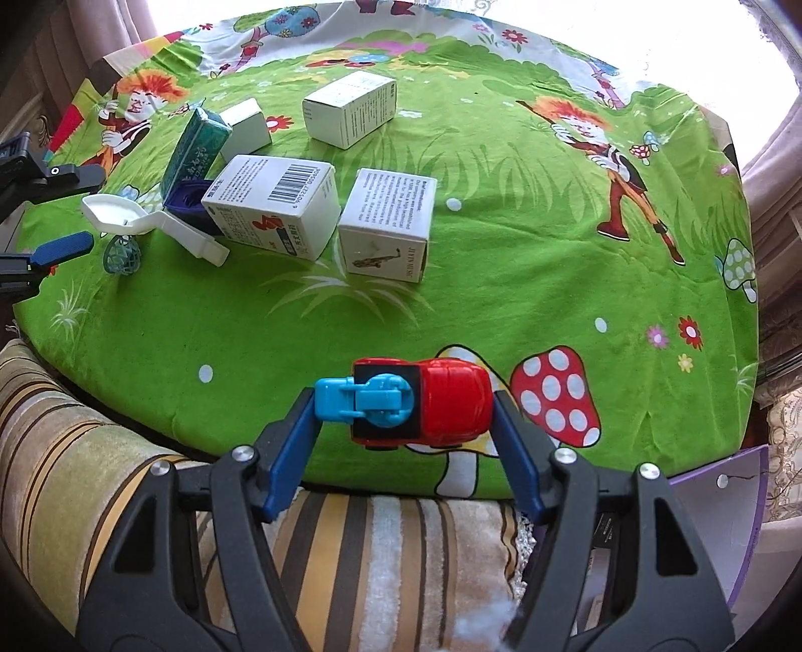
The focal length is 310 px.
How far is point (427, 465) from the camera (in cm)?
12.7
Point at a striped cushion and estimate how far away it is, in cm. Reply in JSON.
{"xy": [376, 551], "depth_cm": 8.2}
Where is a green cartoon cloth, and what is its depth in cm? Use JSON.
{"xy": [501, 261], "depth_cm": 17.5}
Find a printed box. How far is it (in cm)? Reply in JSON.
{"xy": [388, 225], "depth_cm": 13.0}
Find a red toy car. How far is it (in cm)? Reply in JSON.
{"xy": [445, 406], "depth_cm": 9.8}
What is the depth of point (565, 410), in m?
0.14
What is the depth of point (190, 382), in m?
0.13
